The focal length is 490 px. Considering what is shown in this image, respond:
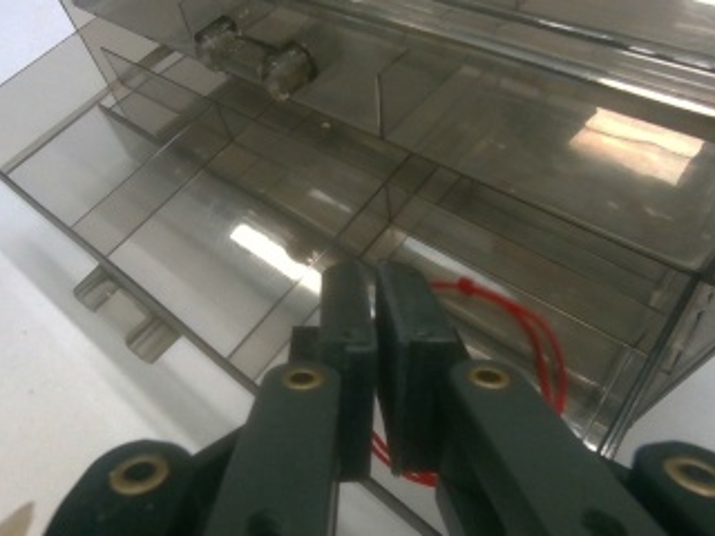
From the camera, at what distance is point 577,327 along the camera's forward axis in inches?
6.58

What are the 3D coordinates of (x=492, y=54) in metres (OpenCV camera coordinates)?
(0.023, -0.037, 0.085)

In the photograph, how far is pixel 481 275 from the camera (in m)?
0.182

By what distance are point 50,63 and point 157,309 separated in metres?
0.131

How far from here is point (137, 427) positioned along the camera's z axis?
6.28 inches

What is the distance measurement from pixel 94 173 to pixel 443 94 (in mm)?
178

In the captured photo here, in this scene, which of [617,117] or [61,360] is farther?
[61,360]

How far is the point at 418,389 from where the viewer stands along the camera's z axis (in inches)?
3.00

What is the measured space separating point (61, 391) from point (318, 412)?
151mm

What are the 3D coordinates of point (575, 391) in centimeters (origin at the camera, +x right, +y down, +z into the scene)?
(6.7, 3.9, 15.5)

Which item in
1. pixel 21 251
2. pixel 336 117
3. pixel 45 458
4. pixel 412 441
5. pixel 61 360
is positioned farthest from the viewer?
pixel 21 251

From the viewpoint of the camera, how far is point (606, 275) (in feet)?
0.576

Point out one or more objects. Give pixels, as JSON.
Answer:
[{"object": "clear knob", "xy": [255, 56]}, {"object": "red cord", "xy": [553, 340]}]

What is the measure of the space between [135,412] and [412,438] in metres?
0.122

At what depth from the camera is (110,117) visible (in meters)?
0.205

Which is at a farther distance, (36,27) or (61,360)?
(36,27)

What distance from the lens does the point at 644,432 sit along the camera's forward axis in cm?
14.6

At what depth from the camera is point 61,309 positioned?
189 mm
